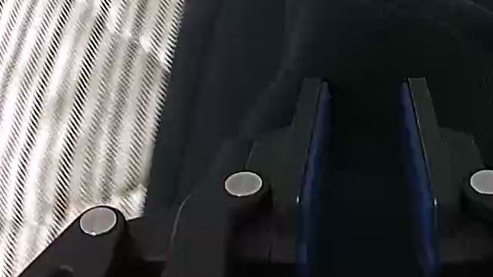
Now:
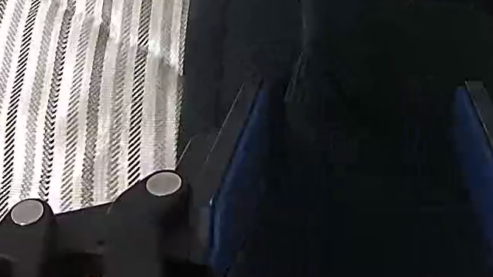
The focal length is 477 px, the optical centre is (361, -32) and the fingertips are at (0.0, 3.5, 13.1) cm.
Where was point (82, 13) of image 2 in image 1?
[82, 2]
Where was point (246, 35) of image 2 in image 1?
[231, 46]
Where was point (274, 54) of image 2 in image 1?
[254, 67]
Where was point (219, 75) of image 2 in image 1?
[200, 77]
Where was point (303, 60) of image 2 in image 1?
[284, 73]
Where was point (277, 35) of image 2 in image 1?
[259, 47]
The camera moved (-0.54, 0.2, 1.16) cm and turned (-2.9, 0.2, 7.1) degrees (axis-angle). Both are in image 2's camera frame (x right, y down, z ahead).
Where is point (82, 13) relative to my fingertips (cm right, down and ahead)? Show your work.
Same point in image 1: (82, 2)
Lens distortion: too large to triangulate
Depth by eye ≈ 15.0 cm
Right of the camera ≈ -10.0 cm
Down from the camera ≈ 1.6 cm
From the fingertips = (right, down, depth) − fingertips = (-10.0, 1.6, 15.0) − (0.0, 3.5, 13.1) = (-10.0, -1.9, 1.9) cm
Would closing now pinch that exact spot? no
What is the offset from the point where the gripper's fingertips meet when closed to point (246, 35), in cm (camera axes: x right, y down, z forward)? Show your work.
Same point in image 1: (231, 46)
Lens distortion: small
Without the rotation = (231, 46) rotated by (2.9, -0.2, -7.1) degrees = (239, 37)
Shift in x = 239 − 246 = -7 px, too small to triangulate
Depth by eye ≈ 14.5 cm
Right of the camera = (x − centre x) × depth / focal length = (246 − 361) × 14.5 / 477 = -3.5 cm
Down from the camera = (y − centre y) × depth / focal length = (35 − (-32)) × 14.5 / 477 = 2.0 cm
From the fingertips = (right, down, depth) − fingertips = (-3.5, 2.0, 14.5) − (0.0, 3.5, 13.1) = (-3.5, -1.5, 1.4) cm
Would closing now pinch that exact spot? no
